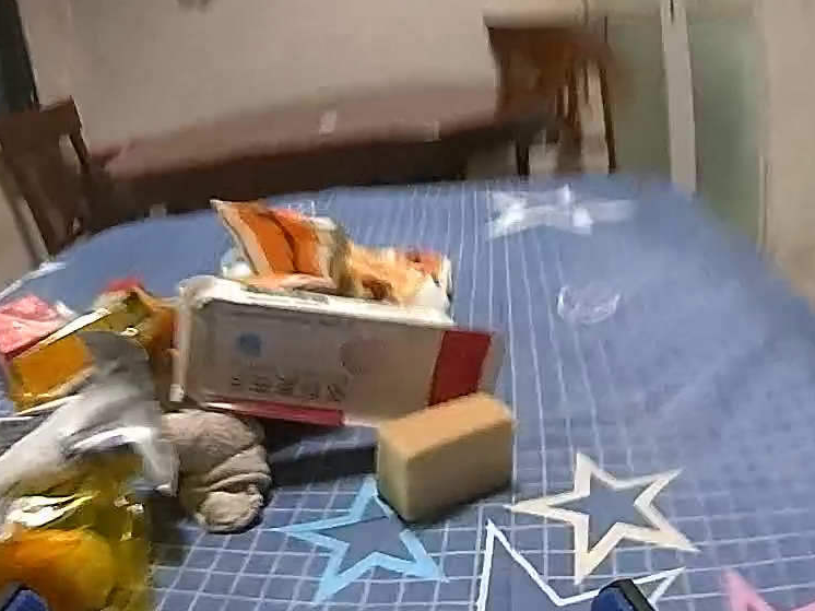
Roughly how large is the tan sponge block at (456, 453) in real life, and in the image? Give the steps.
Physical size ≈ 5.2 cm
Edges: (376, 480), (513, 435)
Size in the image = √((513 - 376)² + (480 - 435)²) = 144 px
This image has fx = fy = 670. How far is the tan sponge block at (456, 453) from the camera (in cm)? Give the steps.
Distance = focal length · physical size / size in the image = 670 · 5.2 / 144 = 24.2 cm
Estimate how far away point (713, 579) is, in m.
0.174
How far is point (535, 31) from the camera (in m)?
1.912
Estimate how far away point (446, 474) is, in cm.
23.0
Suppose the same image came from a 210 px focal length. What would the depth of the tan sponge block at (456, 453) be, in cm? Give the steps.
Distance = focal length · physical size / size in the image = 210 · 5.2 / 144 = 7.6 cm
